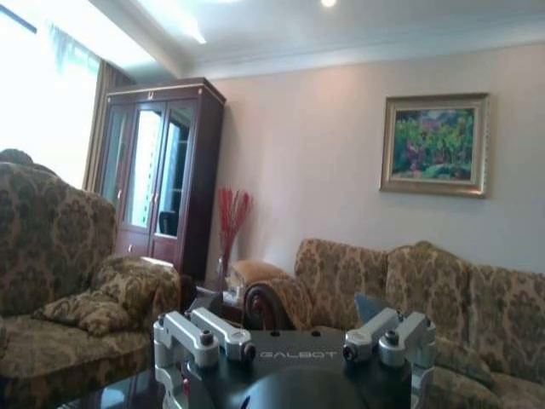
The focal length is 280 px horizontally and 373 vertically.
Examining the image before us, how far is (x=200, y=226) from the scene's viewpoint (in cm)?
297.4

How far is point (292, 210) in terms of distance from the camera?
2.769m

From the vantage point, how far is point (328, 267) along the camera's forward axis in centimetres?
225.2

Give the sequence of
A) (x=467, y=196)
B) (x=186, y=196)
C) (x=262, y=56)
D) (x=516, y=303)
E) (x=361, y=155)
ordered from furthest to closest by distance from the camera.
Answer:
(x=262, y=56) > (x=186, y=196) > (x=361, y=155) > (x=467, y=196) > (x=516, y=303)

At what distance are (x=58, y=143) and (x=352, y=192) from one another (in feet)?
10.631

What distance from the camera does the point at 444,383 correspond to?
4.410 ft

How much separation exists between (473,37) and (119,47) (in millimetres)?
3573

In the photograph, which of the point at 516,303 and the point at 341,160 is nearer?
the point at 516,303

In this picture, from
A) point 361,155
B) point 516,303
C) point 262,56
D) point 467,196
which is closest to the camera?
point 516,303

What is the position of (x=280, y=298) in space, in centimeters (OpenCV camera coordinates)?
(3.1, 44.1, 178.2)

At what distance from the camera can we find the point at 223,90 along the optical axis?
3274 millimetres

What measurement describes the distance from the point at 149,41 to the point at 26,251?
2.402 m

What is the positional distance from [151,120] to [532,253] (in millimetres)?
3663

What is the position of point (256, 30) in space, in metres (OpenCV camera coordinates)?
(-0.197, -1.372, 2.852)

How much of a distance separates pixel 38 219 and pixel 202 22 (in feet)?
7.103

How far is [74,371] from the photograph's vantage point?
0.985m

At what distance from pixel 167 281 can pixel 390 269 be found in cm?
158.9

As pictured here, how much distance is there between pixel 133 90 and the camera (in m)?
3.241

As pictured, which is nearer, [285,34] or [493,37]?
[493,37]

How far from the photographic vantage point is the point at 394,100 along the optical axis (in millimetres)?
2479

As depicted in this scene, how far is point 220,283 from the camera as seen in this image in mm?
2709

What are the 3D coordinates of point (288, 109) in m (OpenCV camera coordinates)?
(0.131, -0.774, 2.917)

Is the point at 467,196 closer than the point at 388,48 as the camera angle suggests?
Yes
